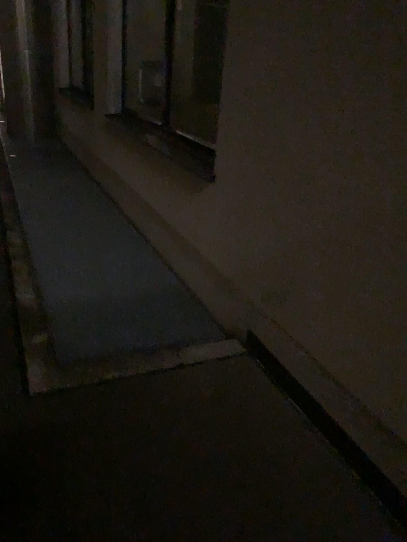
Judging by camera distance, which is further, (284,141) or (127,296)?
(127,296)

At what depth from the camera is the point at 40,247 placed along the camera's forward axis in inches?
136

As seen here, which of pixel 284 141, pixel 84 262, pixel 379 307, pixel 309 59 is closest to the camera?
pixel 379 307

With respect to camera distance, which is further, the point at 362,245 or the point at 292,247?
the point at 292,247

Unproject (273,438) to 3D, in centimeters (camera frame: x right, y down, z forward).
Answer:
(29, 72, 185)

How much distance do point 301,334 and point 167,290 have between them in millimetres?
1224

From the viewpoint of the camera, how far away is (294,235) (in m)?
1.93

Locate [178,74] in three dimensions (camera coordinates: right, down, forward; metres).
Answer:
(-0.21, -1.63, 3.83)

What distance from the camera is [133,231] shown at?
4008mm

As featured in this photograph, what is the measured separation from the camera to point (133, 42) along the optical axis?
4.69 meters

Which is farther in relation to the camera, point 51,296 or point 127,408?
point 51,296

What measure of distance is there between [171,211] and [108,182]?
1.85 metres

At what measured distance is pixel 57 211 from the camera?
13.9 ft

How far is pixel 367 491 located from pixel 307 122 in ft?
4.60

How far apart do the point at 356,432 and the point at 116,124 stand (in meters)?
3.67

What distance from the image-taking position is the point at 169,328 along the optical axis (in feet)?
8.37

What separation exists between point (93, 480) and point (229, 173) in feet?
5.27

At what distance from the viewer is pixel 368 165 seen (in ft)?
4.92

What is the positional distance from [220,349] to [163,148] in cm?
166

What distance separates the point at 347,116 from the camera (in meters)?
1.57

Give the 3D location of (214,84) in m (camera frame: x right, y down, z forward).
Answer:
(0.09, -1.46, 3.62)

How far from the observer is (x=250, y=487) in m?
1.63

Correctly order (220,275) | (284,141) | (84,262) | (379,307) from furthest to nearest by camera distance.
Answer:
(84,262)
(220,275)
(284,141)
(379,307)
